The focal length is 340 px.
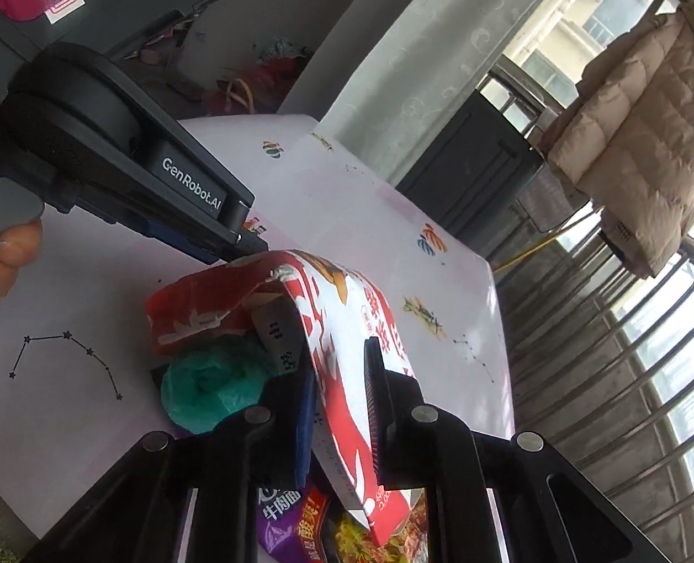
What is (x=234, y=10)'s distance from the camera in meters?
1.463

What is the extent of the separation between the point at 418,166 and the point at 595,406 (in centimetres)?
96.5

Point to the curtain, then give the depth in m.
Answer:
(448,31), 0.711 m

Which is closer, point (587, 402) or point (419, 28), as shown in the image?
point (419, 28)

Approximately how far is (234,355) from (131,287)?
10.6 centimetres

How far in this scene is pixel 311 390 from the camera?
0.304 ft

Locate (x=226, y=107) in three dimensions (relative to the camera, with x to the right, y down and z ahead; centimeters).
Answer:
(-47.4, -67.6, 113.9)

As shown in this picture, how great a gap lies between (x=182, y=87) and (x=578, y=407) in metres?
2.421

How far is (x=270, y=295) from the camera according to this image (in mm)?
129

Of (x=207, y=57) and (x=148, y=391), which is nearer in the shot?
(x=148, y=391)

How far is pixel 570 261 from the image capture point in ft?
4.790

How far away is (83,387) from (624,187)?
1.000 meters

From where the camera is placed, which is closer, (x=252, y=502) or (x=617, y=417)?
(x=252, y=502)

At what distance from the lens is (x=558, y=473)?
0.172 feet

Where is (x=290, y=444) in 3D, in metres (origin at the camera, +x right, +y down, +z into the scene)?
(-0.013, 0.038, 0.071)

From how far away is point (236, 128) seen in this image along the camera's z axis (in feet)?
1.448

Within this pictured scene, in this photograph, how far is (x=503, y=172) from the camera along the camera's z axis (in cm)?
93.4

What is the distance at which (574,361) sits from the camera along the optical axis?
1031 mm
